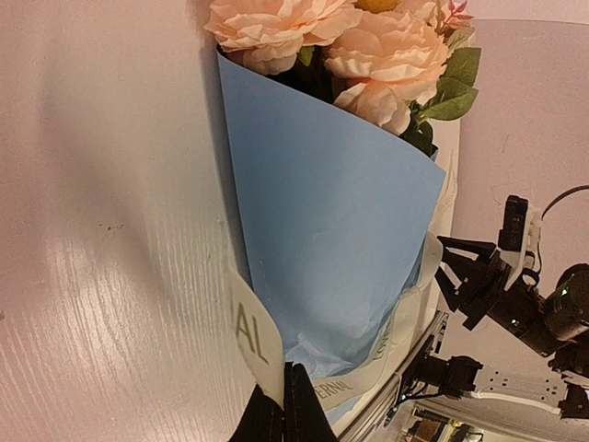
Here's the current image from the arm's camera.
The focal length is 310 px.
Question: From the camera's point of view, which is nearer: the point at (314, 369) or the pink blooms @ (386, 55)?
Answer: The pink blooms @ (386, 55)

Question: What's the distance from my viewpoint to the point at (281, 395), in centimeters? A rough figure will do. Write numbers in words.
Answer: Seven centimetres

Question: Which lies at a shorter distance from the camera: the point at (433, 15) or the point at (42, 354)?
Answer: The point at (42, 354)

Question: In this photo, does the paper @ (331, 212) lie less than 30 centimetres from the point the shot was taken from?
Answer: Yes

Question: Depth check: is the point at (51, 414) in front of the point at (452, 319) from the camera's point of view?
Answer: Yes

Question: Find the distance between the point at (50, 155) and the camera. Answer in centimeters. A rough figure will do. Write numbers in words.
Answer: Ten centimetres

